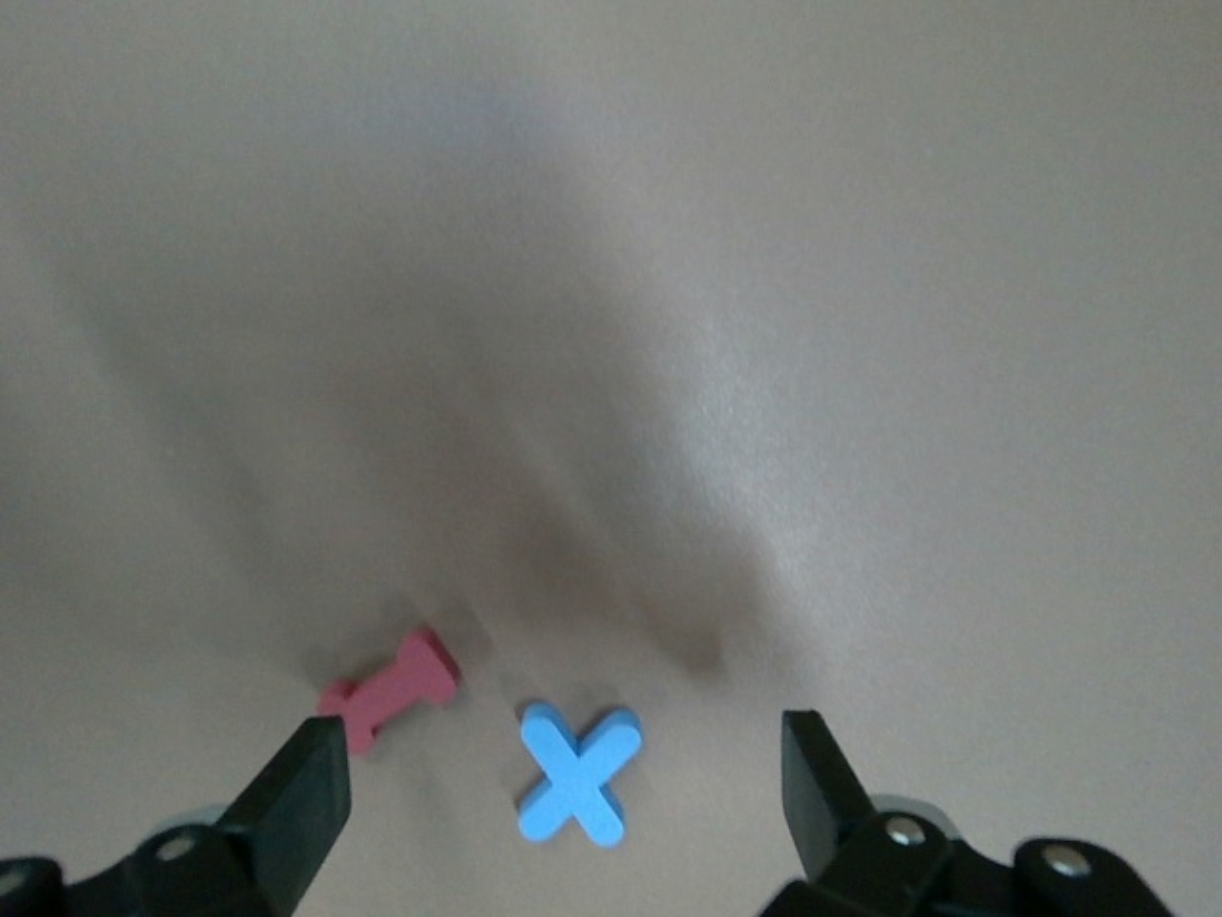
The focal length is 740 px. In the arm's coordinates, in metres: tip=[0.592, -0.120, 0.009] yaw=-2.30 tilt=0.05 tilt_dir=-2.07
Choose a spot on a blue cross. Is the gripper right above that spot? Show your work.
Blue cross: at (573, 772)
Spot straight below the gripper: (566, 698)
Gap right in the picture ≈ 0.002 m
Gap up in the picture ≈ -0.016 m
Picture right, in the arm's axes = (cos(yaw), sin(yaw)) = (cos(-2.30), sin(-2.30)) = (-0.666, -0.746)
Picture up, in the arm's axes = (-sin(yaw), cos(yaw)) = (0.746, -0.666)
Move = gap right · picture right + gap up · picture up = 0.002 · (-0.666, -0.746) + (-0.016) · (0.746, -0.666) = (-0.013, 0.009) m
Goal = tip + move = (0.592, -0.120) + (-0.013, 0.009) = (0.579, -0.111) m
Length of the move = √((-0.013)² + 0.009²) = 0.016 m
Lined up (within 0.02 m)? 0.016 < 0.02, so yes
